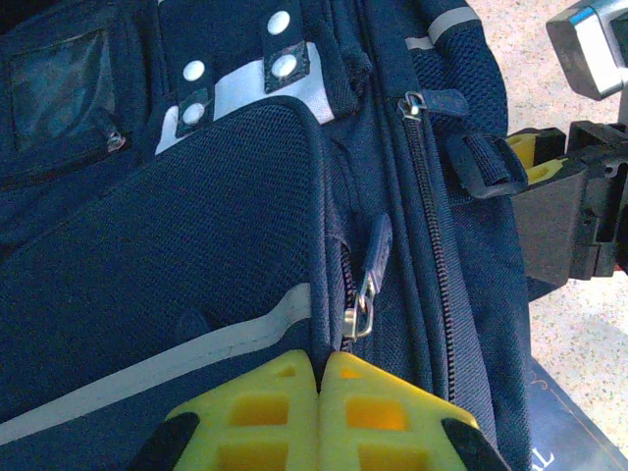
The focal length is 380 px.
When you look at this photo, can you tell me which of the two, the point at 215,419 or the point at 613,450, is positioned farther away from the camera that took it?
point at 613,450

how far away is the point at 573,431 from the camera in this shot
In inches, please. Digits only.
10.3

The point at 315,317 or the point at 618,349, which one's closer?
point at 315,317

Which is further off, the point at 167,426 or the point at 576,269?
point at 576,269

